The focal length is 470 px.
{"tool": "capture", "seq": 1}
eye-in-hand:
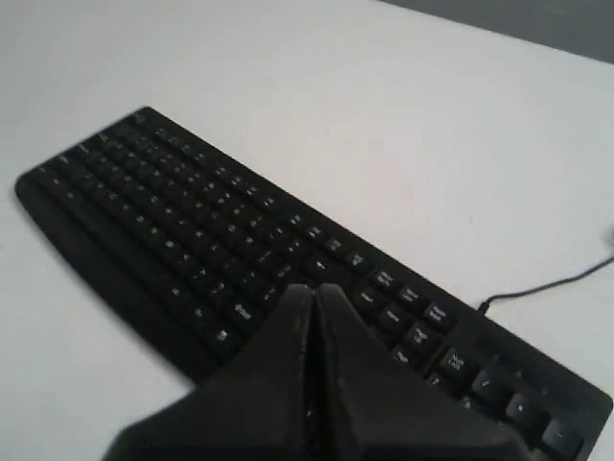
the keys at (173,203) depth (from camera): 14 inches
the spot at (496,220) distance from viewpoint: 14 inches
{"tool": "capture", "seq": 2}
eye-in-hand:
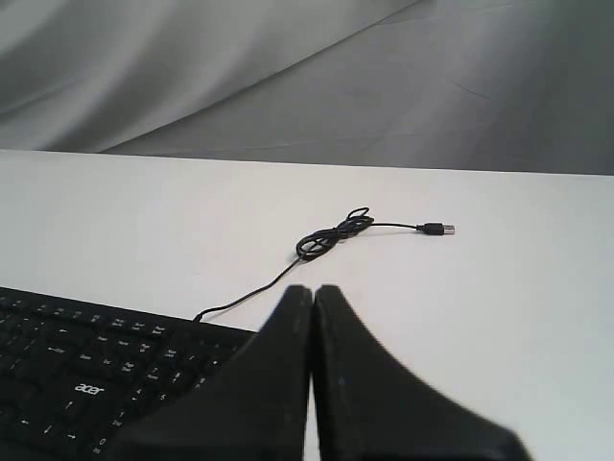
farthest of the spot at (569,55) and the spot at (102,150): the spot at (102,150)
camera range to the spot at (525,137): 37 inches
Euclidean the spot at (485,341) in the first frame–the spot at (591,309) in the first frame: 3 inches
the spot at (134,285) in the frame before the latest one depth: 12 inches
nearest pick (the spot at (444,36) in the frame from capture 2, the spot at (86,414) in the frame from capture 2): the spot at (86,414) in the frame from capture 2
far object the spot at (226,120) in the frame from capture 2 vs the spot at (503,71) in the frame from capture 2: the spot at (226,120) in the frame from capture 2
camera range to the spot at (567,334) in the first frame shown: 12 inches
